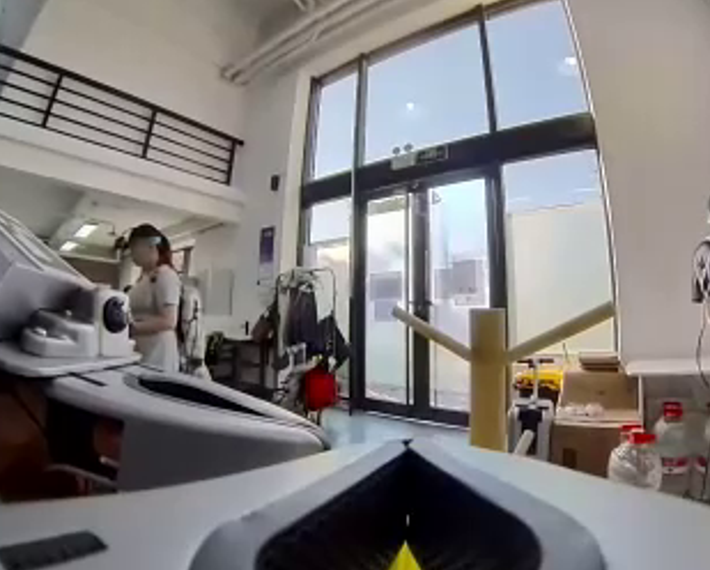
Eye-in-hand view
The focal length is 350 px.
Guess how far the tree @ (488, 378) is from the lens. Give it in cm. 18.2 centimetres
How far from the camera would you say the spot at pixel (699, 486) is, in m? 1.211 metres
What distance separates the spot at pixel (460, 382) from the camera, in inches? 120.2 inches
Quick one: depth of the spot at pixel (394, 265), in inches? 140.6 inches
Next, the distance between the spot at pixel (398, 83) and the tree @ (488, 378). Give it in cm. 432.5 centimetres
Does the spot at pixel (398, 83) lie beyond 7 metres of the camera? No
